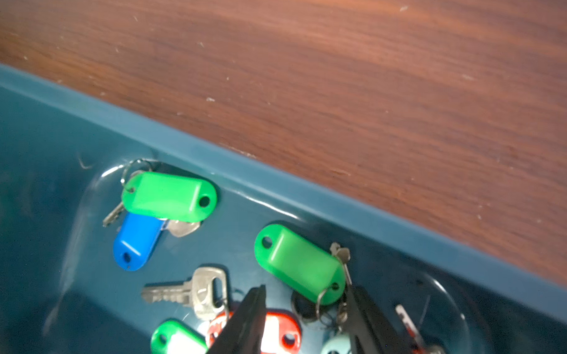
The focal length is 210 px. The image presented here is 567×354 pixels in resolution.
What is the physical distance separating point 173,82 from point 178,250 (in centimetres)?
9.7

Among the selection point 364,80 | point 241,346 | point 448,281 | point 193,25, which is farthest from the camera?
point 193,25

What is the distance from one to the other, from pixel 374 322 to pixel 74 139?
155 millimetres

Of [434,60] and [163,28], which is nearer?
[434,60]

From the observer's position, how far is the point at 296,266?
0.106 metres

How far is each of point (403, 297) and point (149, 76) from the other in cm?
19.1

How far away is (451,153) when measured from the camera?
0.103 metres

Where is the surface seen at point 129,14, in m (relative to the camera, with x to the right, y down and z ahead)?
(-0.103, -0.102, 0.149)

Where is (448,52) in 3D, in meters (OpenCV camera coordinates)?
(0.088, -0.062, 0.108)

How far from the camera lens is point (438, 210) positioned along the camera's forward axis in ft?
0.334

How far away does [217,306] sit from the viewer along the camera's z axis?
11.8cm

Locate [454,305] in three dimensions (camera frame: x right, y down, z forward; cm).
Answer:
(8.1, 5.7, 9.4)

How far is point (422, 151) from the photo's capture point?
0.346ft

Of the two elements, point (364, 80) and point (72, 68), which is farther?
point (72, 68)

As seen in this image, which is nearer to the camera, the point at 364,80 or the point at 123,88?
the point at 364,80

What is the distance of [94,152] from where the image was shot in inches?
4.85

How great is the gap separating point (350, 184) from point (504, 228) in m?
0.075

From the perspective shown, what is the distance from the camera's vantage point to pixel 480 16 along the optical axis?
0.106 metres

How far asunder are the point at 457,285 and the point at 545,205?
5.6 centimetres

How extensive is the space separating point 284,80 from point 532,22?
0.429ft

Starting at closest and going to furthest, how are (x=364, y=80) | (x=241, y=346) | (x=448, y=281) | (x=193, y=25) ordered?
(x=241, y=346) → (x=448, y=281) → (x=364, y=80) → (x=193, y=25)

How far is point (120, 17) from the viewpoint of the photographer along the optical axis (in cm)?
15.0

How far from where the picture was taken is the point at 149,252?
0.125 metres
